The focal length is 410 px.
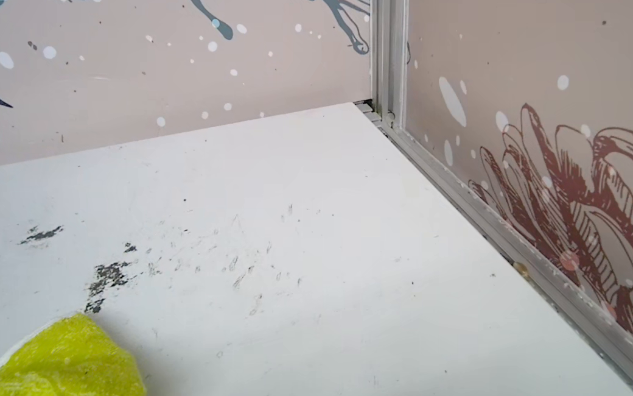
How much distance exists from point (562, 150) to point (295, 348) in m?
0.246

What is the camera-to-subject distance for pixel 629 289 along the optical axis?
0.277 metres

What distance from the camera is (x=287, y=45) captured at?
53.4cm

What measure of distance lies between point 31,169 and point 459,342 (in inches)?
17.63

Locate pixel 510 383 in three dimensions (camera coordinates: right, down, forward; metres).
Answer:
(0.115, 0.102, 0.225)

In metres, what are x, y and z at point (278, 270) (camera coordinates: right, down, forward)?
(-0.026, 0.051, 0.318)

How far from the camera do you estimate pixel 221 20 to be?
50.2cm

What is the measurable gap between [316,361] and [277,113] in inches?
14.96

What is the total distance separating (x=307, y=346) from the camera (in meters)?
0.261

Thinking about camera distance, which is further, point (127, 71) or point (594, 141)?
point (127, 71)

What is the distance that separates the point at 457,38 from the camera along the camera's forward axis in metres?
0.408

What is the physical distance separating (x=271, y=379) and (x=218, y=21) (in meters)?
0.395

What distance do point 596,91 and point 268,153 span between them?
315 millimetres

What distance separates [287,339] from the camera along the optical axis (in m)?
0.267

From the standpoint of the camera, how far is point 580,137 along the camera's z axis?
0.283 metres

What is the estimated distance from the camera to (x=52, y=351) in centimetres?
25.5

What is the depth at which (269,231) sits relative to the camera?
35.6 cm

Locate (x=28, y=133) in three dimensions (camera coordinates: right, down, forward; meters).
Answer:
(-0.308, -0.064, 0.502)

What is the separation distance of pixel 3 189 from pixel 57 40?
15.0 cm

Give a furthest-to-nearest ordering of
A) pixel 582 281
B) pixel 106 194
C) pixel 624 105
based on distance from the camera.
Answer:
pixel 106 194
pixel 582 281
pixel 624 105

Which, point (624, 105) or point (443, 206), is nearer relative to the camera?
point (624, 105)

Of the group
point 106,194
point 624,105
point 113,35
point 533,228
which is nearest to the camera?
point 624,105

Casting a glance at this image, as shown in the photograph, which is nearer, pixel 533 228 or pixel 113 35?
pixel 533 228
